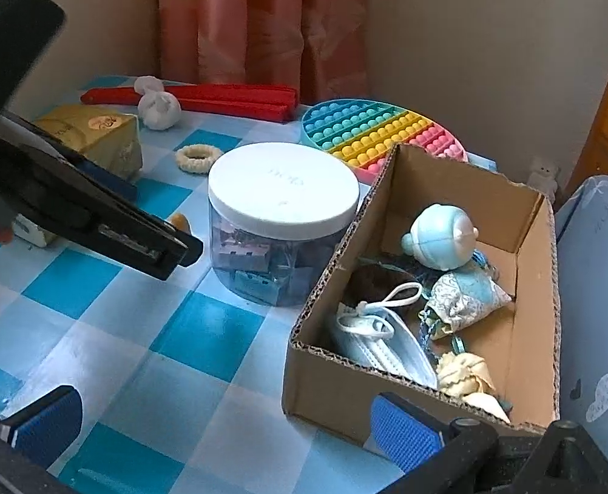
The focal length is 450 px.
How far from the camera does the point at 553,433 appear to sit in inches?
3.18

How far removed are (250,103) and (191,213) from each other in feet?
0.695

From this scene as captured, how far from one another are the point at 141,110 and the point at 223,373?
1.128 ft

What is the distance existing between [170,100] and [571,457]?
1.584ft

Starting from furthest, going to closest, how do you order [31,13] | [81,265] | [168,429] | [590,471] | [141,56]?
1. [141,56]
2. [81,265]
3. [168,429]
4. [31,13]
5. [590,471]

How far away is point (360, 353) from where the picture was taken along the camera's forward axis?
0.227 metres

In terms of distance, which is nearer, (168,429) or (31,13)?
(31,13)

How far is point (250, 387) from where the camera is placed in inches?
9.87

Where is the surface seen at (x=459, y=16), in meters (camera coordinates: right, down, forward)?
(0.411, -0.583, 0.996)

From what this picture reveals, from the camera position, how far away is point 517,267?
0.358m

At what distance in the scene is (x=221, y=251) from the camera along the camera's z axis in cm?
29.9

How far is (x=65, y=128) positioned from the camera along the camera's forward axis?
1.116ft

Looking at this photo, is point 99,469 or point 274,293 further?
point 274,293

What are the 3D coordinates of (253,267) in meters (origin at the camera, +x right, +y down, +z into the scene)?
(-0.032, 0.013, 0.289)

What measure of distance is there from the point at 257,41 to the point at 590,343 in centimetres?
77.7

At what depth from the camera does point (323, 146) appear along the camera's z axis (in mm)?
469

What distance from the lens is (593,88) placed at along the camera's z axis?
0.954 meters

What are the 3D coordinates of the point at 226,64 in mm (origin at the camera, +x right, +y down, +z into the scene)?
(-107, -274, 632)

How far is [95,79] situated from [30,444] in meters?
0.638

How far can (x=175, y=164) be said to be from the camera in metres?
0.425

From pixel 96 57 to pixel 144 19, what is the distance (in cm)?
13.5

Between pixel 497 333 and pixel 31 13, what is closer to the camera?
pixel 31 13

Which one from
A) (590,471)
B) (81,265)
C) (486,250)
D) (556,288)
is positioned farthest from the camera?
(486,250)
